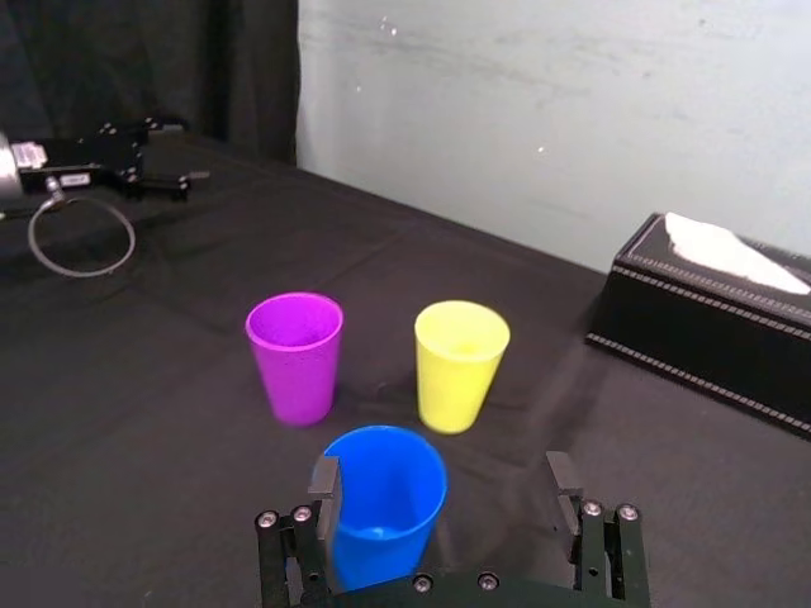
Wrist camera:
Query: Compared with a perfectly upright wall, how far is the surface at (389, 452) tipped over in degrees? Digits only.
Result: 7
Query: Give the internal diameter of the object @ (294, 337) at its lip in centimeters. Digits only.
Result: 6
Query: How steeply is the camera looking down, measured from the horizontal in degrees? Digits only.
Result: 34
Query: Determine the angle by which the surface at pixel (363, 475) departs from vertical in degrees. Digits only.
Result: 5
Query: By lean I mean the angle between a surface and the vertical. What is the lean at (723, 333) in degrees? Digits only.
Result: 1
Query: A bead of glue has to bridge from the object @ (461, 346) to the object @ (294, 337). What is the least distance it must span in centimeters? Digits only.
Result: 5
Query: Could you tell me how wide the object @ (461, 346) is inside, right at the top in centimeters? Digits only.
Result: 6
